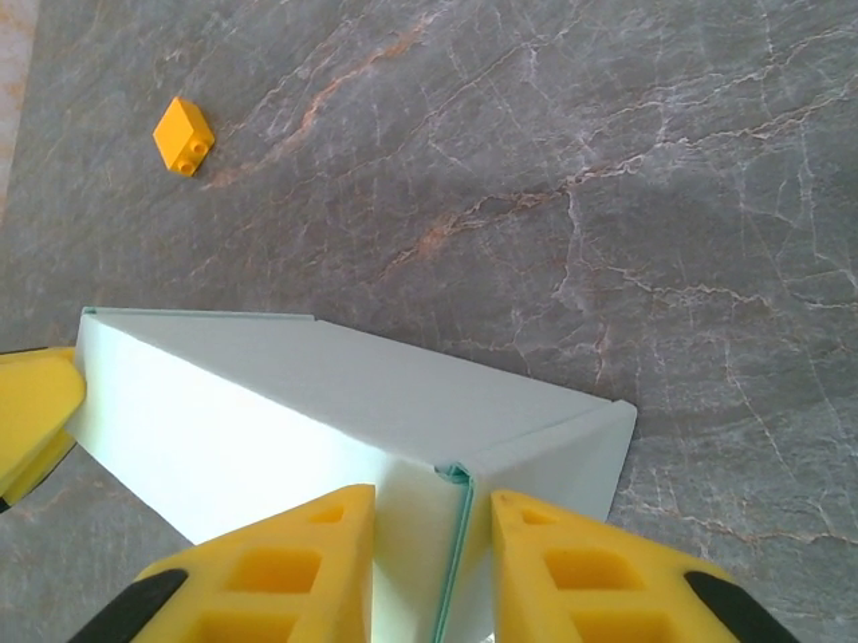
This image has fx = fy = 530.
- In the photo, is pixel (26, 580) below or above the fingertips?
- In the photo, pixel (26, 580) is below the fingertips.
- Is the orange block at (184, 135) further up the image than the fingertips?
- Yes.
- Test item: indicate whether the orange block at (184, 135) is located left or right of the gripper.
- The orange block at (184, 135)? left.
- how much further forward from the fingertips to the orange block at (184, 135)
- 10.5 in more.
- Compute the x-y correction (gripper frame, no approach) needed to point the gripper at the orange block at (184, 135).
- It's 6.1 in to the left and 1.3 in up.
